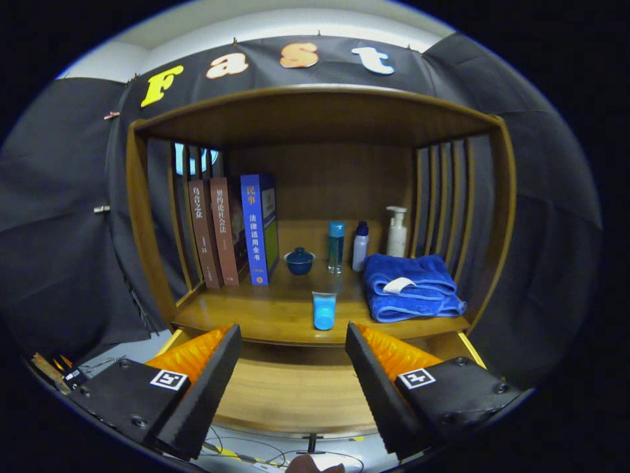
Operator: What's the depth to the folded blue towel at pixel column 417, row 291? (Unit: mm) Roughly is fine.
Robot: 316 mm
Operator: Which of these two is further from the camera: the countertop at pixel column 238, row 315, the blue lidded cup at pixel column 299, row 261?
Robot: The blue lidded cup
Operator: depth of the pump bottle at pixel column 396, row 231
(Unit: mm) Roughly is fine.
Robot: 483 mm
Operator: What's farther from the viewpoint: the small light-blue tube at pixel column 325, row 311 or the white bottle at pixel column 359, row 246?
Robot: The white bottle
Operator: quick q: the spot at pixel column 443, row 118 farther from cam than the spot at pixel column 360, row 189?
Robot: No
